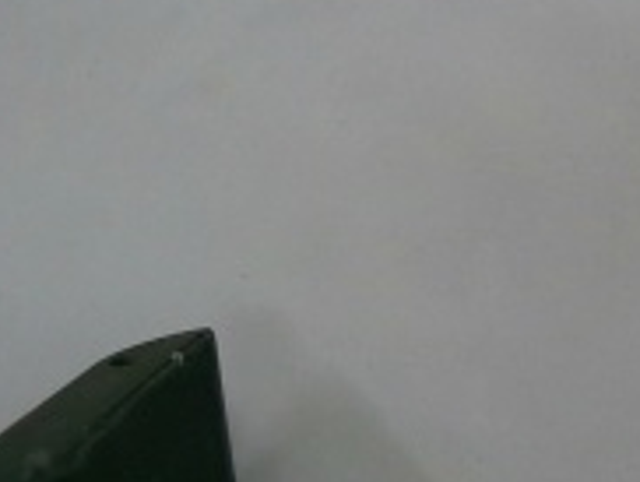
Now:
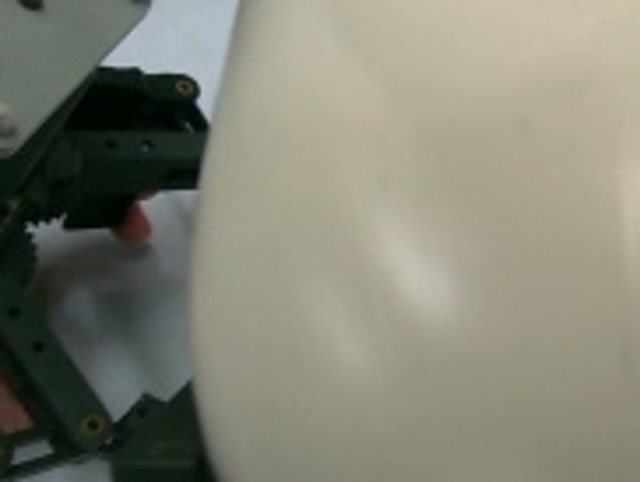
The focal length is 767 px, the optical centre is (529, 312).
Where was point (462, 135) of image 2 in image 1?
out of view
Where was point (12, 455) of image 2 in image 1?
out of view
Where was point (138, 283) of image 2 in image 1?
out of view
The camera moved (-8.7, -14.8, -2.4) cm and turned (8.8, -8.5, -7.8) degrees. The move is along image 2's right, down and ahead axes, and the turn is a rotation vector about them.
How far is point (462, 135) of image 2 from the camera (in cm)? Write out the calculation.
In image 1: out of view, so can't triangulate
Depth ≈ 5.6 cm
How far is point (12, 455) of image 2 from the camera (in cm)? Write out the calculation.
In image 1: out of view, so can't triangulate
Depth ≈ 17.8 cm
